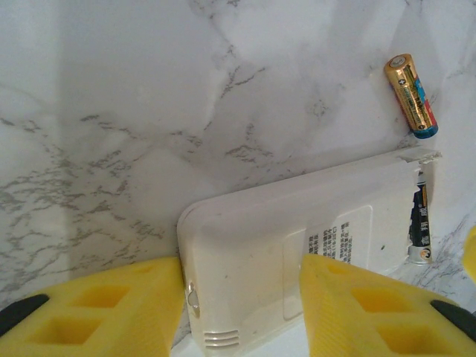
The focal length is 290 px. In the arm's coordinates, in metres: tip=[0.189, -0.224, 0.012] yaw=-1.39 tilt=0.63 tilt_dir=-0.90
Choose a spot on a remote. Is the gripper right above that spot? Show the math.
Remote: pixel (253, 238)
Going straight down, the gripper lands at: (239, 268)
Offset right in the picture ≈ -0.003 m
Offset up in the picture ≈ 0.016 m
Picture right, in the arm's axes = (cos(yaw), sin(yaw)) = (cos(-1.39), sin(-1.39)) = (0.180, -0.984)
Picture up, in the arm's axes = (-sin(yaw), cos(yaw)) = (0.984, 0.180)
Move = offset right × picture right + offset up × picture up = -0.003 × (0.180, -0.984) + 0.016 × (0.984, 0.180) = (0.015, 0.006) m
Goal = tip + move = (0.189, -0.224) + (0.015, 0.006) = (0.204, -0.218) m
Length of the move = √(0.015² + 0.006²) = 0.016 m
Lined up (within 0.02 m)? 0.016 < 0.02, so yes
